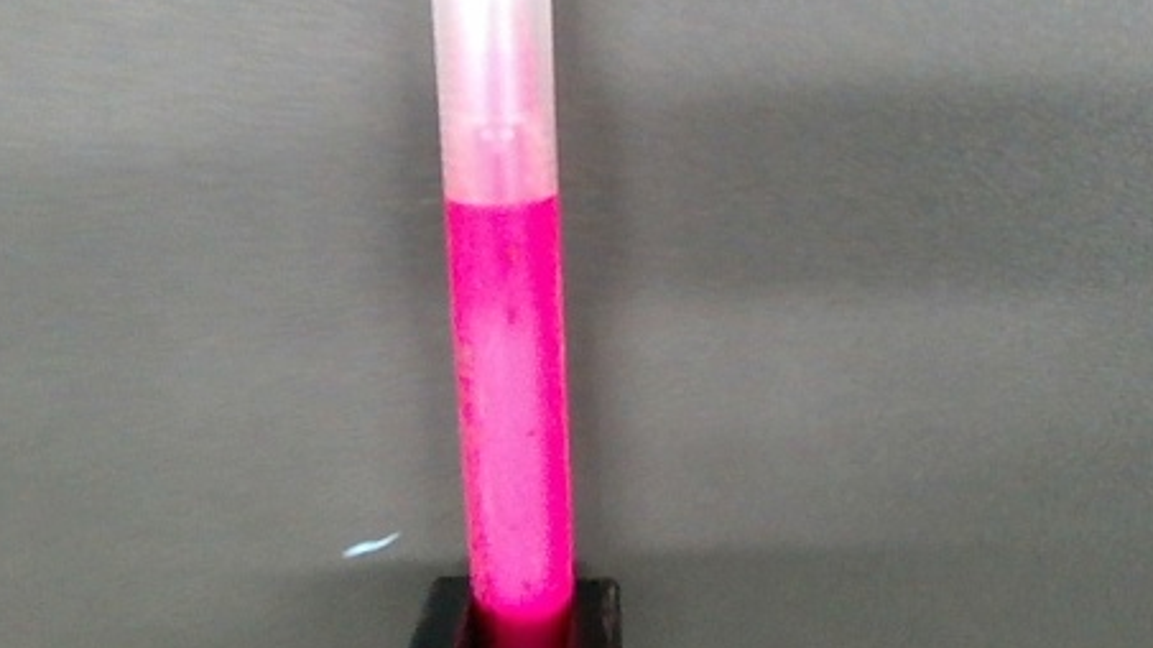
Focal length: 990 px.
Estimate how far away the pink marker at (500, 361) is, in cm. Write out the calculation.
True span ≈ 1.5 cm
Edges: (456, 363), (568, 358)
Span in pixels = √((568 - 456)² + (363 - 358)²) = 112 px
Depth = focal length × true span / span in pixels = 990 × 1.5 / 112 = 13.3 cm
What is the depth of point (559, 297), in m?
0.13
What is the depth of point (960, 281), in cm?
14.5
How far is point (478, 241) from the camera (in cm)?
12.5
